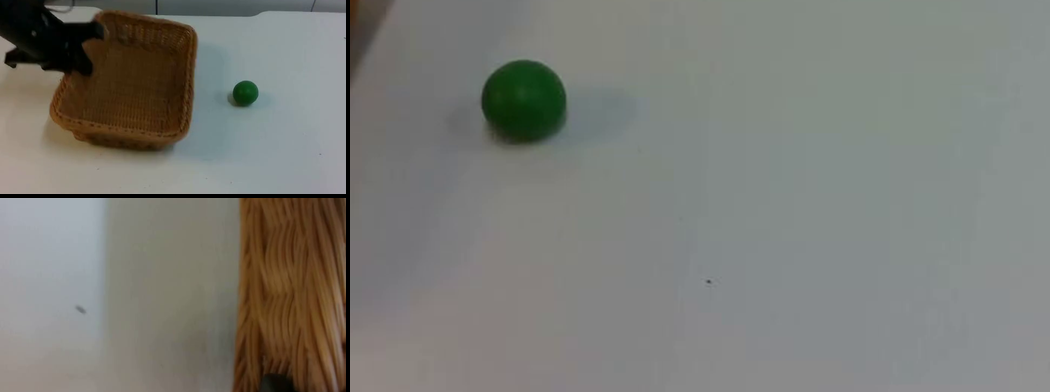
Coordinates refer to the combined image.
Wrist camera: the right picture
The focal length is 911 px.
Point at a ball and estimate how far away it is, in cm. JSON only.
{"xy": [524, 99], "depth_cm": 49.5}
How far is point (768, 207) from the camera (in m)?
0.482
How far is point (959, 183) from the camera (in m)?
0.490
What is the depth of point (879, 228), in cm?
47.2
